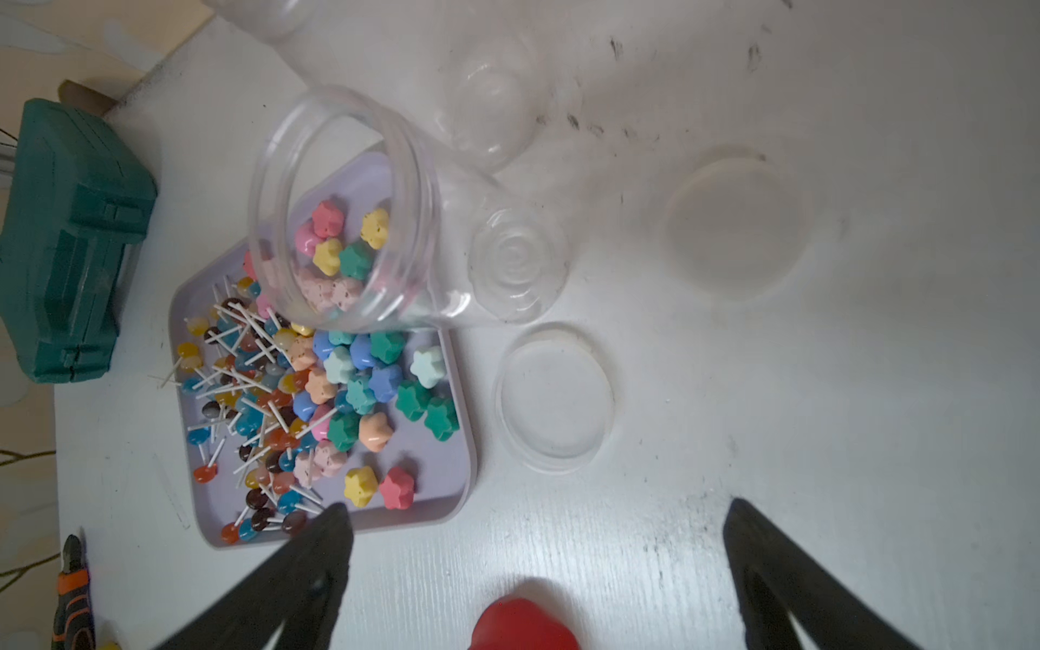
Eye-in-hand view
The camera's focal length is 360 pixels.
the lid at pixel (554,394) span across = 67 mm
